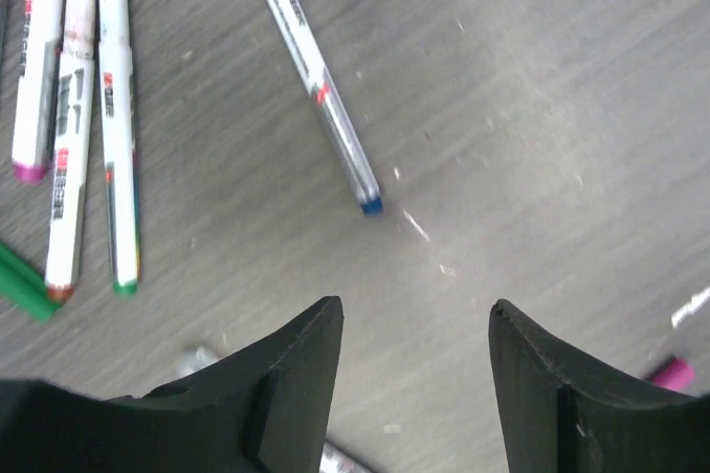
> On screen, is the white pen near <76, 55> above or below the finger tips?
The white pen near <76, 55> appears above the finger tips in the image.
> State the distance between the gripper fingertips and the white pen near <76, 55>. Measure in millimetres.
Distance is 151 millimetres.
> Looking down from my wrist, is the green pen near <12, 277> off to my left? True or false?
true
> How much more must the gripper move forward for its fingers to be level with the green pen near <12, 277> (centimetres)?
Approx. 3.1 centimetres.
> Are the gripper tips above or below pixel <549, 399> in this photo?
The gripper tips appear above pixel <549, 399> in the photo.
